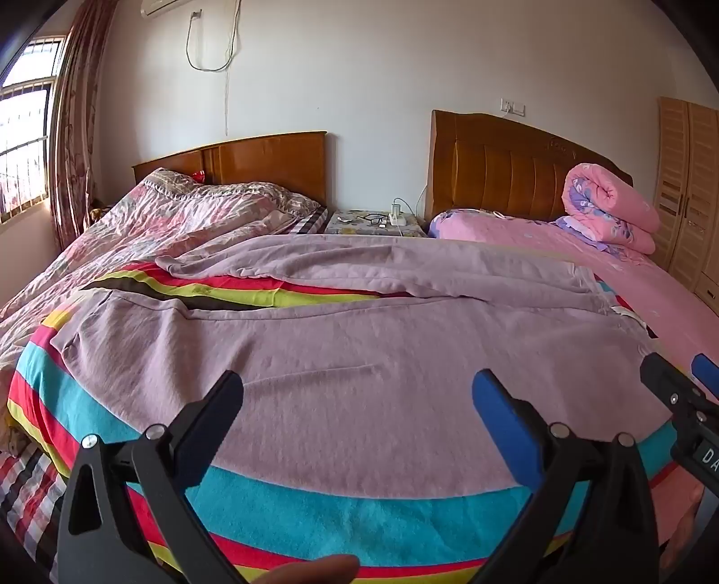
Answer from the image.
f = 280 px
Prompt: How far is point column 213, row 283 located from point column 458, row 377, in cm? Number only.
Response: 40.5

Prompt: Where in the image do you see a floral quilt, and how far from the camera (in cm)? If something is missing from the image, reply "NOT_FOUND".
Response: column 148, row 225, 120.6 cm

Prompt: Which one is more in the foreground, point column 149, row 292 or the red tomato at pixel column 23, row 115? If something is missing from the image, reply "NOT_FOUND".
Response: NOT_FOUND

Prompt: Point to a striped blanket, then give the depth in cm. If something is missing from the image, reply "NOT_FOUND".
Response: column 360, row 508, 16.4 cm

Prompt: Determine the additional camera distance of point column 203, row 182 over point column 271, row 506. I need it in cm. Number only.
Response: 138.7

